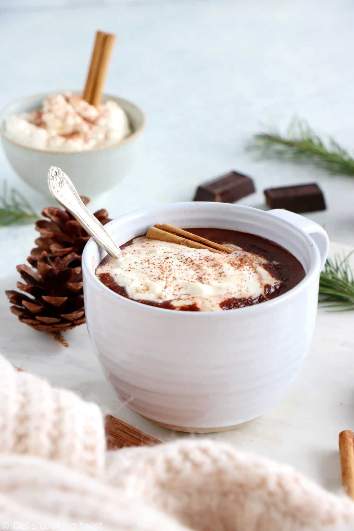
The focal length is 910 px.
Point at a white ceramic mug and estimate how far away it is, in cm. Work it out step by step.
Pixel: (205, 342)
Edge pixels: (112, 382), (326, 255)
Span in pixels = √((326 - 112)² + (382 - 255)²) = 249 px
Real span ≈ 10.7 cm
Depth = focal length × real span / span in pixels = 910 × 10.7 / 249 = 39.1 cm
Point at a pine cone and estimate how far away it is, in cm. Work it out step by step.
Pixel: (54, 275)
Edge pixels: (42, 331), (81, 197)
Span in pixels = √((81 - 42)² + (331 - 197)²) = 140 px
Real span ≈ 7.4 cm
Depth = focal length × real span / span in pixels = 910 × 7.4 / 140 = 48.1 cm
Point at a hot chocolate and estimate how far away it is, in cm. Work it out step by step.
Pixel: (202, 271)
Edge pixels: (97, 274), (304, 271)
Span in pixels = √((304 - 97)² + (274 - 271)²) = 207 px
Real span ≈ 9.4 cm
Depth = focal length × real span / span in pixels = 910 × 9.4 / 207 = 41.3 cm
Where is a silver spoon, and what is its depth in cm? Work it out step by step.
Pixel: (79, 209)
Edge pixels: (49, 170), (116, 256)
Span in pixels = √((116 - 49)² + (256 - 170)²) = 109 px
Real span ≈ 5.1 cm
Depth = focal length × real span / span in pixels = 910 × 5.1 / 109 = 42.6 cm
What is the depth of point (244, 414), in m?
0.404
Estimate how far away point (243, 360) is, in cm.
38.2
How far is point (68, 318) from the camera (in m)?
0.472
